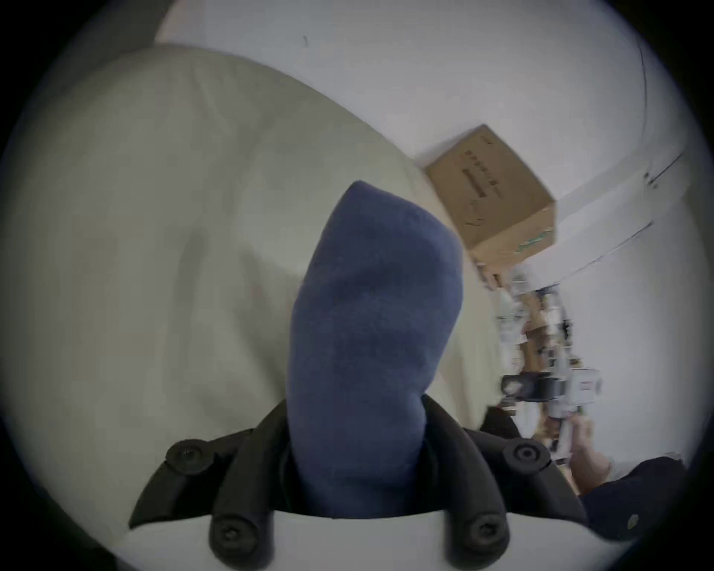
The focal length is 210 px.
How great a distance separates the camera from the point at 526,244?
87.2 cm

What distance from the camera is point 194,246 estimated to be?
15.7 cm

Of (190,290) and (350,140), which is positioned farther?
(350,140)

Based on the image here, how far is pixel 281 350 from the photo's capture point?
0.589 feet

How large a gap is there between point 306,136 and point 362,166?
166 millimetres

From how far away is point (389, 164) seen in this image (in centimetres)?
66.1

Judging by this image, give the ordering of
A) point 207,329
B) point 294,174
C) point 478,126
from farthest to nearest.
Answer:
point 478,126 → point 294,174 → point 207,329

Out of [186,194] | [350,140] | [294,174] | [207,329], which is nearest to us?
[207,329]

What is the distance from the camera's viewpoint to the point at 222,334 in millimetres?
149

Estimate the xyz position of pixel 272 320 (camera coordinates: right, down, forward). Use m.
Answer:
(-0.079, 0.032, 0.186)

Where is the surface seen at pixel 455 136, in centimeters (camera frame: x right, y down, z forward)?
(54.7, -83.7, 90.2)

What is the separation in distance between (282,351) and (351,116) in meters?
0.920

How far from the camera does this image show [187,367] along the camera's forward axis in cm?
11.9

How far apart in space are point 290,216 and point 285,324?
14.0 centimetres

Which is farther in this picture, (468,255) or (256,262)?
(468,255)

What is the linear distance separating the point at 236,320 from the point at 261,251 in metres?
0.079

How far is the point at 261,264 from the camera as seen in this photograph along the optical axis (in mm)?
200

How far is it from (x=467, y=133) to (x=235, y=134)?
47.37 inches

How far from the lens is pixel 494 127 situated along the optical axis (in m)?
0.819

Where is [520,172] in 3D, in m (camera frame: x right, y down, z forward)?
(0.751, -0.524, 0.688)

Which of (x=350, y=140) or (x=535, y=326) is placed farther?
(x=535, y=326)

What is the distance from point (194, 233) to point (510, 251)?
1.232 meters

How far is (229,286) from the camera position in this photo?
169mm
